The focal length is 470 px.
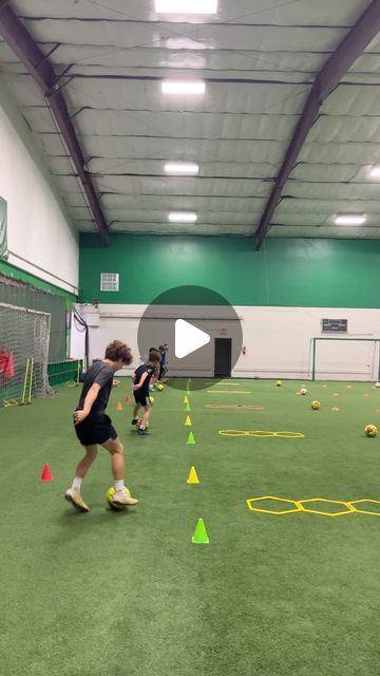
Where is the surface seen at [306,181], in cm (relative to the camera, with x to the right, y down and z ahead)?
(456, -612, 1842)

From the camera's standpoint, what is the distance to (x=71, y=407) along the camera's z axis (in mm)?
12117

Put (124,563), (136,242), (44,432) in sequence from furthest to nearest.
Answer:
(136,242)
(44,432)
(124,563)

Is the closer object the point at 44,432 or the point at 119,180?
the point at 44,432

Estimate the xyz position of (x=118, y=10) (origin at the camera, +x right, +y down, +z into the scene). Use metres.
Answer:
(-1.59, -7.30, 10.51)

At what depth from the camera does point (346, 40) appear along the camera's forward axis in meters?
11.3

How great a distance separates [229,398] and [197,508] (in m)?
10.1

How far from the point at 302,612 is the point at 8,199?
520 inches

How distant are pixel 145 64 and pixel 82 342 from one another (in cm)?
1294

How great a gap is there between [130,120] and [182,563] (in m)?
14.3

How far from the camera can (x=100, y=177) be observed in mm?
18594

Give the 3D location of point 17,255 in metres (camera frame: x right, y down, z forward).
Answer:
(-5.12, -2.46, 14.00)

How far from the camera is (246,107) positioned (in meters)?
14.1

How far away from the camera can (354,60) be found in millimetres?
11000

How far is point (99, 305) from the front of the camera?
918 inches

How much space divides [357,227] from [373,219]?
1.07m

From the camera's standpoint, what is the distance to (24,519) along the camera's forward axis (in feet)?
14.3

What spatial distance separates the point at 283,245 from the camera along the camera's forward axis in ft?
77.5

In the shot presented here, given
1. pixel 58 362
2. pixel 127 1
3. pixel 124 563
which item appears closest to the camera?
pixel 124 563

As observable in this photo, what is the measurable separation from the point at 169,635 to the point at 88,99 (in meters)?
14.7

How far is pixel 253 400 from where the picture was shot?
1424 centimetres

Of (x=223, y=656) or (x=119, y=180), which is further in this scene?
(x=119, y=180)

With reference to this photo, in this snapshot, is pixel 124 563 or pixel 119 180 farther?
pixel 119 180
